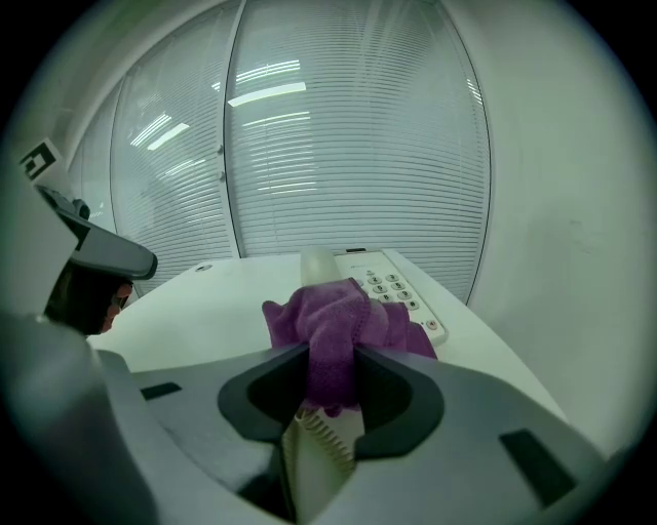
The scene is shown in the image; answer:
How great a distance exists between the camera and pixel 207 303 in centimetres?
30.8

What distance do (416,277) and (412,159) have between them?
44.8 cm

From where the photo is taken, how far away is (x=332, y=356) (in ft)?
0.279

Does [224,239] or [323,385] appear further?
[224,239]

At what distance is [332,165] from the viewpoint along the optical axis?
0.499 meters

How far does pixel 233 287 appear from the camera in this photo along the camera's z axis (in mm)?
375

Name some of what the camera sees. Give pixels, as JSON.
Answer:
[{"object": "purple cloth", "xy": [333, 312]}]

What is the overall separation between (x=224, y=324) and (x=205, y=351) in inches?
2.53

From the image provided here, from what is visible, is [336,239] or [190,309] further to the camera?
[336,239]

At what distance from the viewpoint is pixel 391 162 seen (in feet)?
1.597

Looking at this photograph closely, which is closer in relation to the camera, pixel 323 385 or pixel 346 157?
pixel 323 385

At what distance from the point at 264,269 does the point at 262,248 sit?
0.574 ft

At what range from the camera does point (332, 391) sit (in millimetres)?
82

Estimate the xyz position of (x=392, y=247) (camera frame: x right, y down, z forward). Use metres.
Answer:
(0.262, -0.064, 0.607)

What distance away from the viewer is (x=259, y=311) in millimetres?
295

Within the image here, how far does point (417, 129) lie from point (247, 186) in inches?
27.03

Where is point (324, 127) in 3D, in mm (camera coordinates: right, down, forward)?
(-14, -481, 446)

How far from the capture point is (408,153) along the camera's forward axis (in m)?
0.469
